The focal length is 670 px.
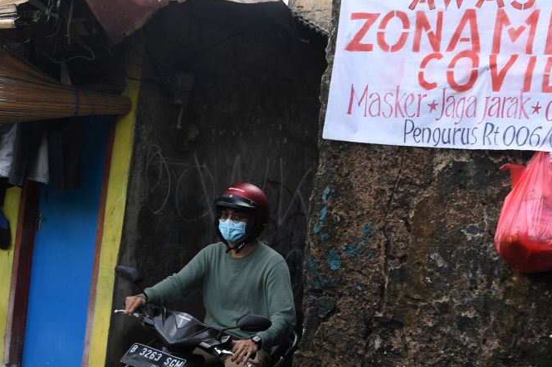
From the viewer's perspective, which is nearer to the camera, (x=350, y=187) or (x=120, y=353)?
(x=350, y=187)

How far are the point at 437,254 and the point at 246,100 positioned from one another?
3399mm

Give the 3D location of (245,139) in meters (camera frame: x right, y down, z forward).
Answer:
(-0.27, -0.38, 5.90)

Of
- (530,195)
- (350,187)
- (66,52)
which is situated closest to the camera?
(530,195)

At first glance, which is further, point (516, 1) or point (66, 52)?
point (66, 52)

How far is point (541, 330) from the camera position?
8.41 ft

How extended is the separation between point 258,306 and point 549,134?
188 centimetres

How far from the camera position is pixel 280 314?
355 cm

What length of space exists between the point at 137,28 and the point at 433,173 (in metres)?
2.08

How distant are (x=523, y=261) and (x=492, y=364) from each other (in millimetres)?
454

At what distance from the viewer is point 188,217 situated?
537cm

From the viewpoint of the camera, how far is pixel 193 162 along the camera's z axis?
539 centimetres

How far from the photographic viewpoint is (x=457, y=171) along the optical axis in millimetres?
2780

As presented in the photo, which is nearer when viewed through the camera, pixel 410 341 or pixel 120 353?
pixel 410 341

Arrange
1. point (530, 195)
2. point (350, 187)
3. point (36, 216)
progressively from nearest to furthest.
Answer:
1. point (530, 195)
2. point (350, 187)
3. point (36, 216)

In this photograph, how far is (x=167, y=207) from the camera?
520 centimetres

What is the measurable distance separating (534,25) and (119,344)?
3.63m

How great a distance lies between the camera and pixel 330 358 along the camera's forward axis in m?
2.97

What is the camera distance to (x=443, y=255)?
109 inches

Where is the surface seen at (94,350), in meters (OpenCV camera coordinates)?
(-1.38, 1.28, 4.98)

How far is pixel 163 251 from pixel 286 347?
1.64 m

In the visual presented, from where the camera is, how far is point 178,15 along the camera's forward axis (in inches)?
206

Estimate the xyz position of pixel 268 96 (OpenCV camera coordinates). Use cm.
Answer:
(-7, -78, 613)
